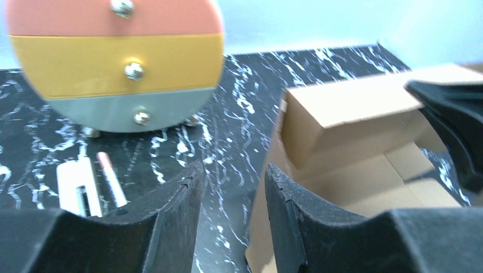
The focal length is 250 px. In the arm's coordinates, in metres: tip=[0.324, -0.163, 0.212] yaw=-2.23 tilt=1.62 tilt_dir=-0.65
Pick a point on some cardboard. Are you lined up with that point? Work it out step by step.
Cardboard: at (368, 156)
Going straight down, the gripper lands at: (208, 263)
Offset right in the image ≈ 0.269 m
Offset up in the image ≈ 0.184 m
Image right, in the arm's axes = (cos(yaw), sin(yaw)) = (cos(-2.23), sin(-2.23)) = (-0.612, -0.790)
Image up, in the arm's axes = (-sin(yaw), cos(yaw)) = (0.790, -0.612)
Move = offset right × image right + offset up × image up = 0.269 × (-0.612, -0.790) + 0.184 × (0.790, -0.612) = (-0.019, -0.325) m
Target = tip + move = (0.324, -0.163) + (-0.019, -0.325) = (0.305, -0.488) m
Length of the move = √((-0.019)² + (-0.325)²) = 0.326 m
Lined up (within 0.02 m)? 0.326 ≥ 0.02, so no
